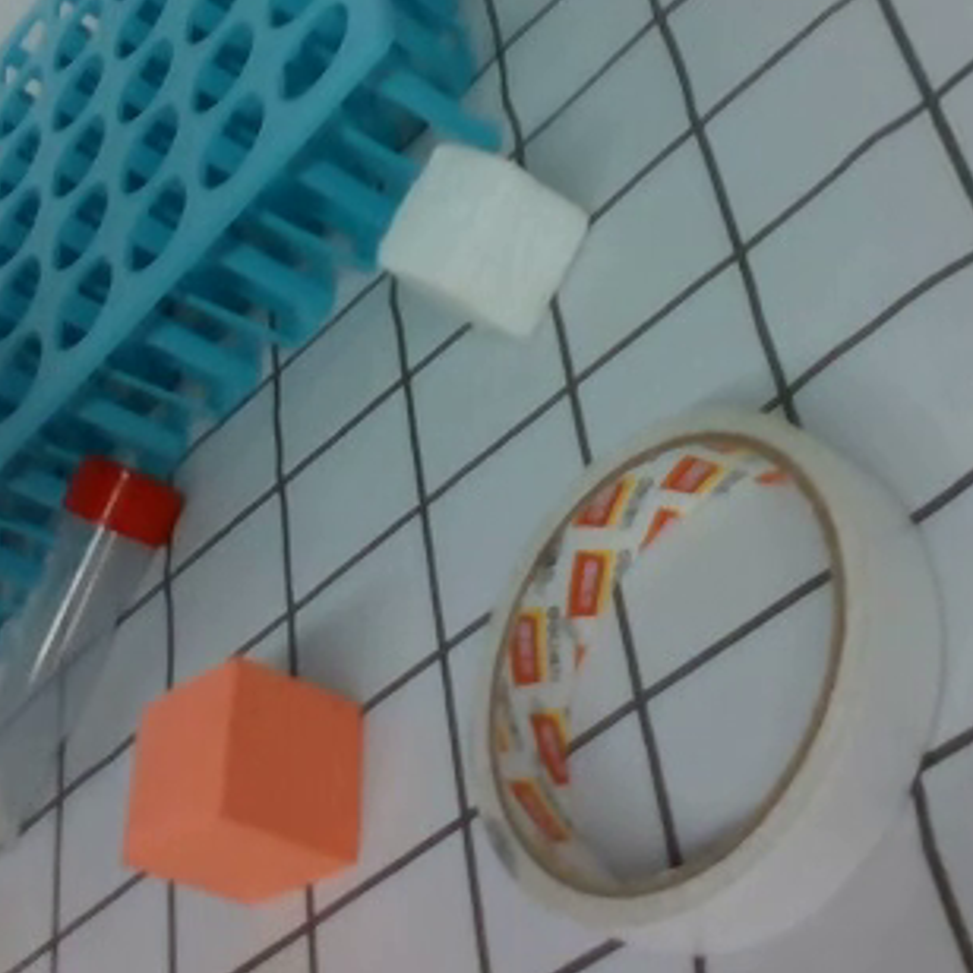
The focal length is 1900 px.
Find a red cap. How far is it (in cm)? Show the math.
Pixel: (108, 494)
Edges: (74, 480), (176, 523)
Span in the image = √((176 - 74)² + (523 - 480)²) = 111 px
True span ≈ 2.7 cm
Distance = focal length · true span / span in the image = 1900 · 2.7 / 111 = 46.2 cm
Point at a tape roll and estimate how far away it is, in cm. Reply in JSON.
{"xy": [712, 469], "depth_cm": 31.9}
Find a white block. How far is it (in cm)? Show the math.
Pixel: (481, 238)
Edges: (408, 193), (560, 282)
Span in the image = √((560 - 408)² + (282 - 193)²) = 176 px
True span ≈ 3.6 cm
Distance = focal length · true span / span in the image = 1900 · 3.6 / 176 = 38.9 cm
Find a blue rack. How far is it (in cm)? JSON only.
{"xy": [137, 206], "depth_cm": 45.1}
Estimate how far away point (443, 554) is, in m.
0.378
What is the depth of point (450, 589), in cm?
37.2
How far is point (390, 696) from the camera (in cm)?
37.2
